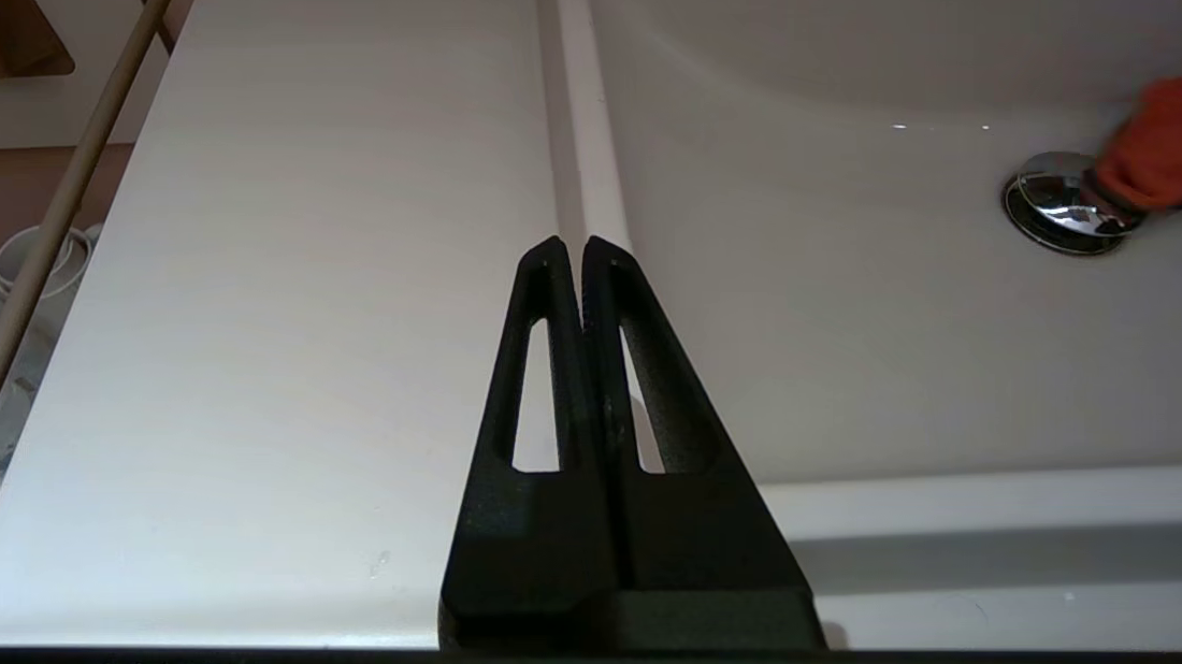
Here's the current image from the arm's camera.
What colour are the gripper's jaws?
Black
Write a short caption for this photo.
Gripper above the edge of a basin
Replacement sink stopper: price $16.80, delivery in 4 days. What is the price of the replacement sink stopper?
$16.80
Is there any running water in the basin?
No, no running water can be seen.
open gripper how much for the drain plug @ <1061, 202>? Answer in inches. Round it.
3
